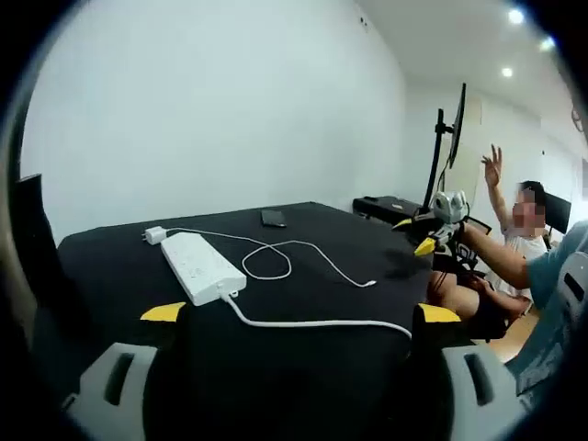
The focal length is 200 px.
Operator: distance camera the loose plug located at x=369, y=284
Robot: around 15 inches
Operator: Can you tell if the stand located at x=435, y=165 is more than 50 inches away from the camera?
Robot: no
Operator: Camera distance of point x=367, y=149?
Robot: around 54 inches
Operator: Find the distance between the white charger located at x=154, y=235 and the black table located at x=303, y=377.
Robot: around 17 inches
